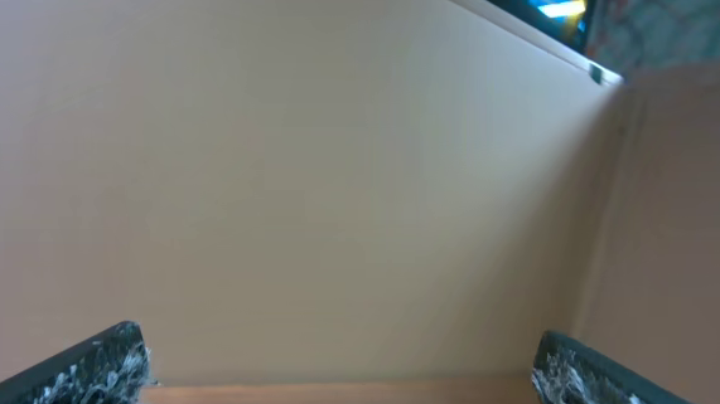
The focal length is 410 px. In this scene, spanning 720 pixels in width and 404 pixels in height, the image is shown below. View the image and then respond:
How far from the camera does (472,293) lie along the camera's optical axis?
2.890 feet

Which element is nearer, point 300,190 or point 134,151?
point 134,151

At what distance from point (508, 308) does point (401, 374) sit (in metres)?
0.295

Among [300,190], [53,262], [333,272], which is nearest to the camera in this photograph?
[53,262]

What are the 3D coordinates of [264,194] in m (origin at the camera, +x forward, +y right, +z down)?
(0.647, -0.153, -0.012)

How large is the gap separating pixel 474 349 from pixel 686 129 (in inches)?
26.44

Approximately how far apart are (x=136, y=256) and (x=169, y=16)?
13.36 inches

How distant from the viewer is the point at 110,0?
513 mm

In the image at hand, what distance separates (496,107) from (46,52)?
0.747m

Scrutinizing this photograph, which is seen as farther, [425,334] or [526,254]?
[526,254]

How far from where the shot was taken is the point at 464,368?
906 millimetres

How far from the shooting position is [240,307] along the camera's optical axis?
65.9 cm

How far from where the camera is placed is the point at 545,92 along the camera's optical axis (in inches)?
35.04

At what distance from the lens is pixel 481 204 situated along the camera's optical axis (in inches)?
33.61

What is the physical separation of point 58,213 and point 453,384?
30.50 inches

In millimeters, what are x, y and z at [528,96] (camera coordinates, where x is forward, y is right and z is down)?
(869, 355, -223)

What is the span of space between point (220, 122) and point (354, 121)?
0.222m

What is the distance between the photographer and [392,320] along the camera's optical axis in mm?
799

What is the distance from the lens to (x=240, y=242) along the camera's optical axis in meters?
0.642

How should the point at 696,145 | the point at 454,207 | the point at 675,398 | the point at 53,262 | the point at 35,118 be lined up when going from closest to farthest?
the point at 675,398
the point at 35,118
the point at 53,262
the point at 454,207
the point at 696,145

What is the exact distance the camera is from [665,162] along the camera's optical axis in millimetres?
937

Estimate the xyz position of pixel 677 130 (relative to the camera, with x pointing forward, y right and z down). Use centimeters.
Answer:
(92.6, 70.8, -16.0)
